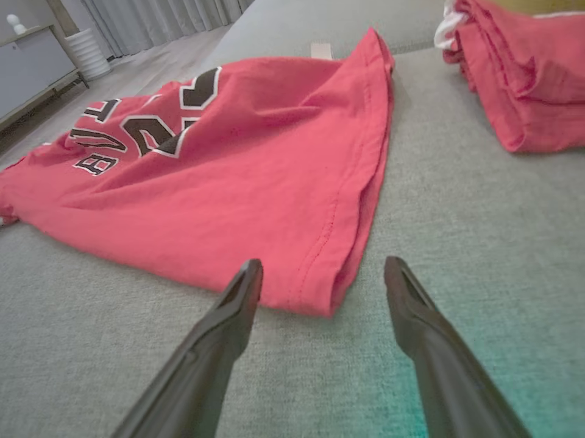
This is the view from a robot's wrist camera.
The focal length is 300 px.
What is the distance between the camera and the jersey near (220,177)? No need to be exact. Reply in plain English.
Somewhere near 21 cm.
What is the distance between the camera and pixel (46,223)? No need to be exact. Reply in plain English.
Somewhere near 21 cm.
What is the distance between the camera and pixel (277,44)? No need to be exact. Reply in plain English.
Somewhere near 56 cm.
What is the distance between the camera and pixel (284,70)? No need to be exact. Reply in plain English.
Somewhere near 25 cm.
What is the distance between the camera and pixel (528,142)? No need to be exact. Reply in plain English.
Somewhere near 15 cm.
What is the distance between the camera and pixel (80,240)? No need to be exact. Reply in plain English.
Somewhere near 19 cm.
